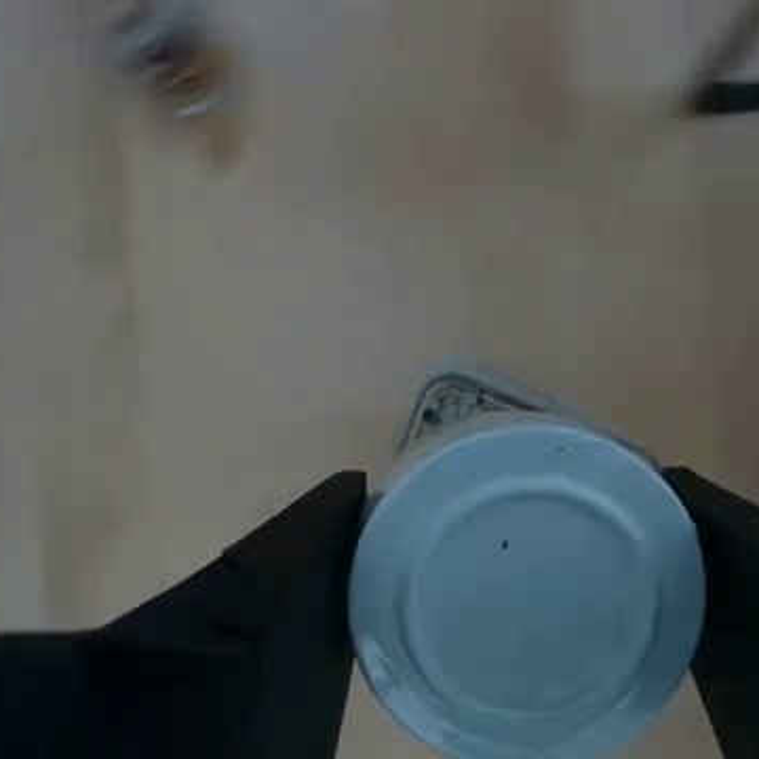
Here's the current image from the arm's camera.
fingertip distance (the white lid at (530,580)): 1 inch
